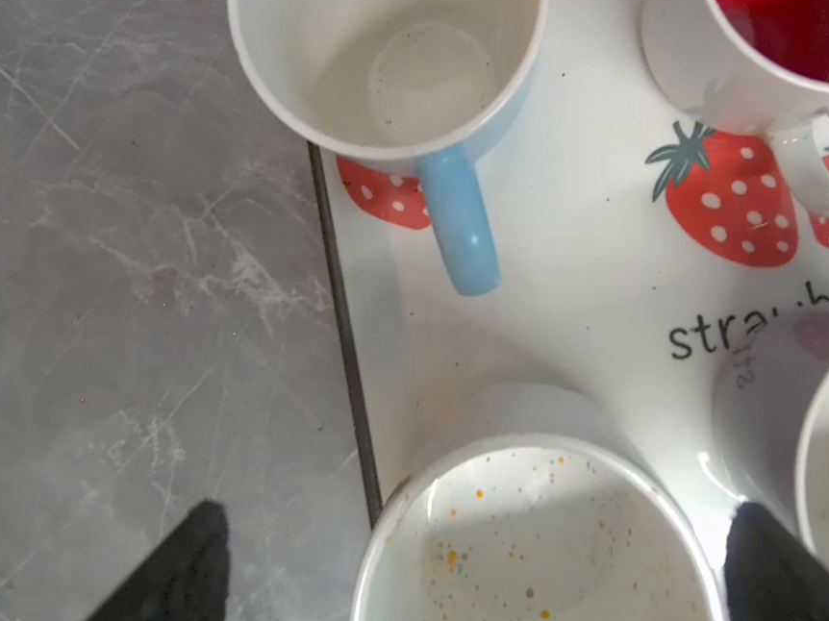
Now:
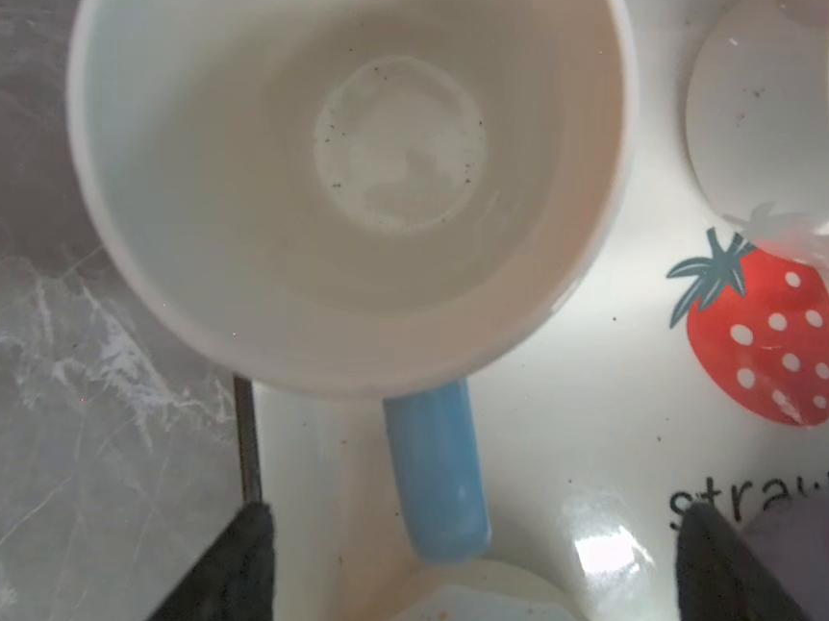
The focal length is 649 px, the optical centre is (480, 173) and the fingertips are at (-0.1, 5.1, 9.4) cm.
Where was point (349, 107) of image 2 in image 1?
[391, 64]
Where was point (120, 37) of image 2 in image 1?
[249, 8]
